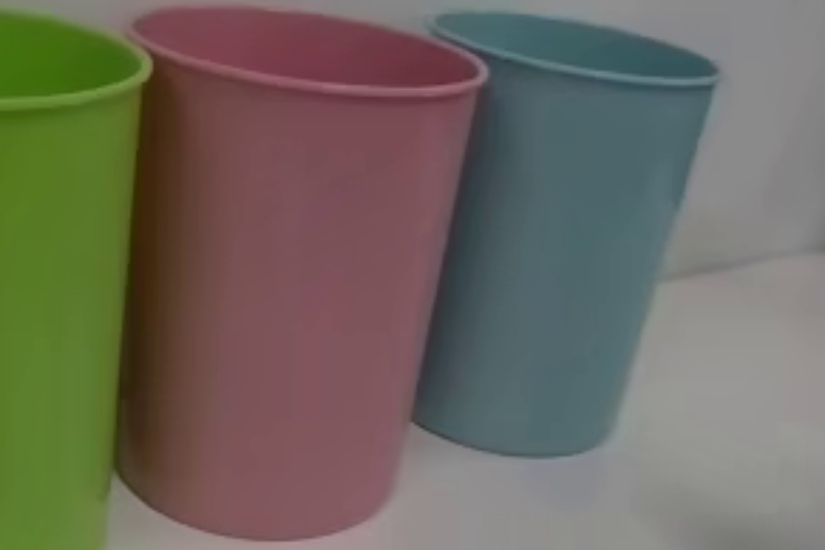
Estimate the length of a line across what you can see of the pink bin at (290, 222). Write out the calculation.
Real span: about 27.1 cm
Edge pixels: (294, 538), (308, 14)
Span in the image = sqrt((308 - 294)^2 + (538 - 14)^2) = 524 px
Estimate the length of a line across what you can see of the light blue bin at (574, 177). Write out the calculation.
Real span: about 26.3 cm
Edge pixels: (548, 453), (577, 23)
Span in the image = sqrt((577 - 548)^2 + (453 - 23)^2) = 431 px
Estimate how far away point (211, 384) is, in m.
0.508
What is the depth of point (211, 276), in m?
0.482
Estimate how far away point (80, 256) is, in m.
0.411
